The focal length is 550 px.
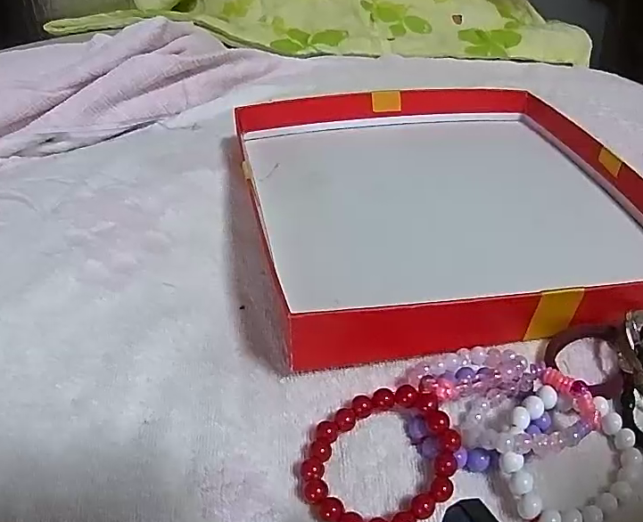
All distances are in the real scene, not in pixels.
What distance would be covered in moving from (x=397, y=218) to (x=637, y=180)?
7.24 inches

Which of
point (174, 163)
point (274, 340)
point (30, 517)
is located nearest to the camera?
point (30, 517)

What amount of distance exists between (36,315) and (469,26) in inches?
29.93

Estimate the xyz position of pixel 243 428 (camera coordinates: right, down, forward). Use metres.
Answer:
(-0.030, 0.067, 0.210)

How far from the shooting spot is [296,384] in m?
0.230

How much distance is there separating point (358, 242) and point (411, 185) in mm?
79

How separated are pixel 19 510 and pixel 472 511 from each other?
17.0 cm

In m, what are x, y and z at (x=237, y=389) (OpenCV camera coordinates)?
(-0.035, 0.055, 0.227)

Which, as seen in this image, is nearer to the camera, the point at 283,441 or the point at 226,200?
the point at 283,441

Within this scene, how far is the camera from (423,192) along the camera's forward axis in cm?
35.6

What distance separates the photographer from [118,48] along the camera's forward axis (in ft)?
1.777

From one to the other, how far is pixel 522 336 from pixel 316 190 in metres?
0.171

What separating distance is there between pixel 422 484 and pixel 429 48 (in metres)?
0.652

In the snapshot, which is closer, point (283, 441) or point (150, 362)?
point (283, 441)

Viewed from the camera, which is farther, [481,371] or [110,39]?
[110,39]

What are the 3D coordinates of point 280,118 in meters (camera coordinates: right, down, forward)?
(-0.030, -0.116, 0.436)

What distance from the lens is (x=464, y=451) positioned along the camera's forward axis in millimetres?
196

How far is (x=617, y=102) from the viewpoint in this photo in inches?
23.27

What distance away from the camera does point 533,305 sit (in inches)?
9.16

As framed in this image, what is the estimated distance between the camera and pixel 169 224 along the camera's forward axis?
0.341 m

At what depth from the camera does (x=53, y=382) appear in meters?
0.228

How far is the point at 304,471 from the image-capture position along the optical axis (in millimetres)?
190

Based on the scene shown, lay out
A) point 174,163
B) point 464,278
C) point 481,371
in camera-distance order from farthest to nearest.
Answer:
point 174,163
point 464,278
point 481,371
